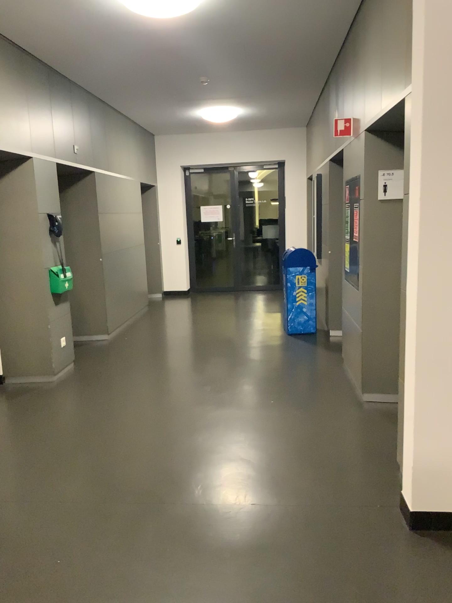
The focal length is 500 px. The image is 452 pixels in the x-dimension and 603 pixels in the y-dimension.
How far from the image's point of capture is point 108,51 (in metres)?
4.39

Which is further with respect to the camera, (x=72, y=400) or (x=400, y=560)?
(x=72, y=400)

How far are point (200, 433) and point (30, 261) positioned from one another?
7.68ft

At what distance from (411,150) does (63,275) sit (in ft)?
11.9

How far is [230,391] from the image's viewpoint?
4328 mm

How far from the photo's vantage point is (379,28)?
302 centimetres

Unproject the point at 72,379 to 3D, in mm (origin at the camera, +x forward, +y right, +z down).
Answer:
(4719, -1430, 793)

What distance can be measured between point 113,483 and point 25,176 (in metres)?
2.91

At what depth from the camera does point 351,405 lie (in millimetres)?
3916

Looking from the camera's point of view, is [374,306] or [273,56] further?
[273,56]

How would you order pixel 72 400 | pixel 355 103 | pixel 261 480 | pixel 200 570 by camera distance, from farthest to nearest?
pixel 72 400, pixel 355 103, pixel 261 480, pixel 200 570

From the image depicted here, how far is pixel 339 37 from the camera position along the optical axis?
4211mm

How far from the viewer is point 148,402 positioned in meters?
4.11

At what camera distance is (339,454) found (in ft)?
10.3

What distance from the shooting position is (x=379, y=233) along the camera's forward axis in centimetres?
380

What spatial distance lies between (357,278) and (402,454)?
5.73ft

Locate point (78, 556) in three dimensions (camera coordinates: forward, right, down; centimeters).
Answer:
(229, -67, 119)

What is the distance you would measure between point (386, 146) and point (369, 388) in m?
1.85

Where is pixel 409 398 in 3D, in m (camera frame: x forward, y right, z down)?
(2.31, 0.85, 0.48)

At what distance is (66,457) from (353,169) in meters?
3.11

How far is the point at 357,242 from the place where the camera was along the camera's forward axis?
387 cm

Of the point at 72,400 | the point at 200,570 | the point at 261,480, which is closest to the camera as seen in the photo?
the point at 200,570

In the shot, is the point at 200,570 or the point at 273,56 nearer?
the point at 200,570
